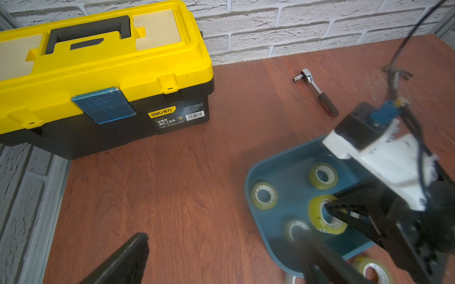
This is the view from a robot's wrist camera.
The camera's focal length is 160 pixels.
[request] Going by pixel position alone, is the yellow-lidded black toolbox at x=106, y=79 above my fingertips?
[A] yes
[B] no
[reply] [A] yes
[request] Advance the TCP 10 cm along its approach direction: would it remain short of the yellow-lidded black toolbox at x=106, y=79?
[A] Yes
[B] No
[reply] [A] Yes
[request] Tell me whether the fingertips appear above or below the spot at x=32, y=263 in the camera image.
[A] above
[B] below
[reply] [A] above
